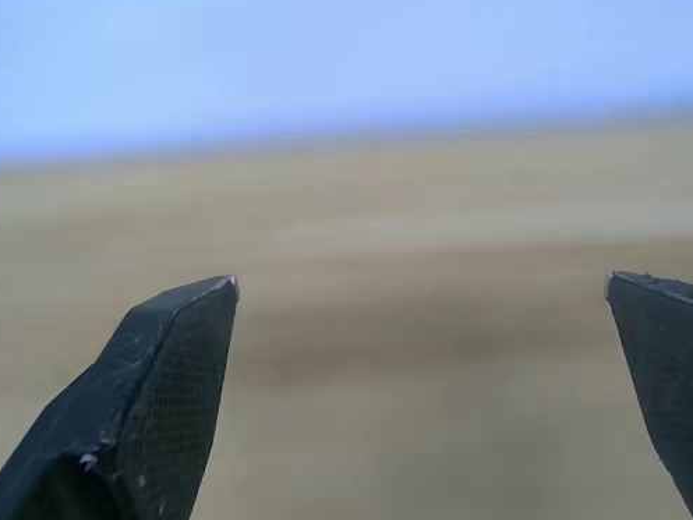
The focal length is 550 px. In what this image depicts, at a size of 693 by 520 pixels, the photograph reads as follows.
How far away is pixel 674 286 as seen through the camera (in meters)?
0.084

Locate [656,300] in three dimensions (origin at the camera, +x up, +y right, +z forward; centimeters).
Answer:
(-0.6, 4.8, 8.2)

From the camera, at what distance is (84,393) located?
0.065 m

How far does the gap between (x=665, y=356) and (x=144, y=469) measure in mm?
73

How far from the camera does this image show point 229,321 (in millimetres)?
98

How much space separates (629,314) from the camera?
3.63 inches

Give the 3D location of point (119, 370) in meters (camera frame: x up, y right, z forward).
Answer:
(-0.013, -0.027, 0.067)

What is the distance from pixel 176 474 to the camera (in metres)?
0.072

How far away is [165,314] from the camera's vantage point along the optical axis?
7.6 centimetres

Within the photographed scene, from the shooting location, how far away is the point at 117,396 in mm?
63

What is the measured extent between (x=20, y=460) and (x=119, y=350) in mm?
16

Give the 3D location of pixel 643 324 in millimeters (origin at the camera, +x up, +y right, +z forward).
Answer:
(-10, 48, 86)

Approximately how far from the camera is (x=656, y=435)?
3.27 inches

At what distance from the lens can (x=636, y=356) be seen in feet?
0.295
